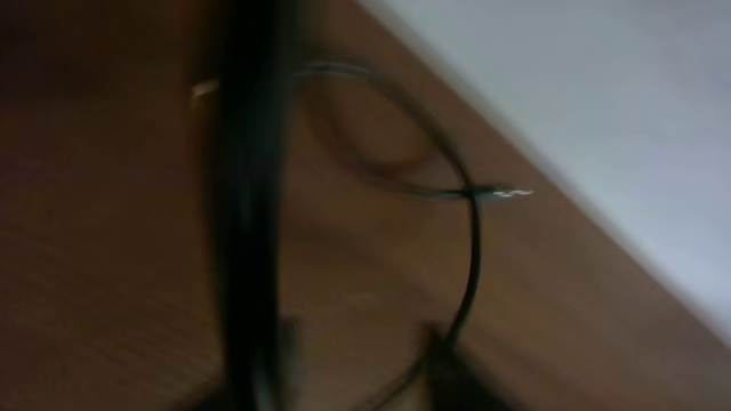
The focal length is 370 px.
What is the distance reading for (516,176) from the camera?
29.3 cm

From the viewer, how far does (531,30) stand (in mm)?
220

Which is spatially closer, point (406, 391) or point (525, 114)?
point (406, 391)

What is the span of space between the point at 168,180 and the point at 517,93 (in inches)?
9.17

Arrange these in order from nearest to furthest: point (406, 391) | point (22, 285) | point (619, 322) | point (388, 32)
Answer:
point (22, 285) < point (406, 391) < point (388, 32) < point (619, 322)

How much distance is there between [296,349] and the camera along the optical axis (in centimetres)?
19.2

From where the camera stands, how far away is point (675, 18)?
0.603 ft

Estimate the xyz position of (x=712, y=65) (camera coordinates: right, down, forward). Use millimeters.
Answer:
(183, -75, 195)

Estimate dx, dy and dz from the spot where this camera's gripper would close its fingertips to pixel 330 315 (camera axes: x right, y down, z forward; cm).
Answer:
(-1.9, 2.7, 11.1)

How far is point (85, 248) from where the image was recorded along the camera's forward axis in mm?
159

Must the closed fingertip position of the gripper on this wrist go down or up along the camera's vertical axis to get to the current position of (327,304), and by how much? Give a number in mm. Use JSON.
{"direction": "down", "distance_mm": 21}

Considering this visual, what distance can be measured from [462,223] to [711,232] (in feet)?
0.716

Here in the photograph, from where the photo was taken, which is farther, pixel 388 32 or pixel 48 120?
pixel 388 32

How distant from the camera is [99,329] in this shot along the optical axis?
0.158 m

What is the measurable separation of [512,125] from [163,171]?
247 mm

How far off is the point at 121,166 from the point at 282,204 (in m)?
0.077

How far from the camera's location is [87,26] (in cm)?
17.2

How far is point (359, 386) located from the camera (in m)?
0.208

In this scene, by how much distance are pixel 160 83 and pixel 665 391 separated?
478mm

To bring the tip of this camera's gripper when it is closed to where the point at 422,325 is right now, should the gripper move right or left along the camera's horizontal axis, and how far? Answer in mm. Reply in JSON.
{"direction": "right", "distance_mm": 36}

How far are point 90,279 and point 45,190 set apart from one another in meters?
0.042

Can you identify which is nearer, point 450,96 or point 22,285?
point 22,285

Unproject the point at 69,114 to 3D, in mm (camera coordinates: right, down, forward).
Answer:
(-133, -41, 164)

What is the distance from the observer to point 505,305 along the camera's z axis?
26.7 cm

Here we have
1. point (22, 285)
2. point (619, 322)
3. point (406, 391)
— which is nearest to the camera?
point (22, 285)

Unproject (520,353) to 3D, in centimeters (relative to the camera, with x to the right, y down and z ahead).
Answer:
(11.1, 10.7, 26.8)

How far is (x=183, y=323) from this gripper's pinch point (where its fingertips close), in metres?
0.116
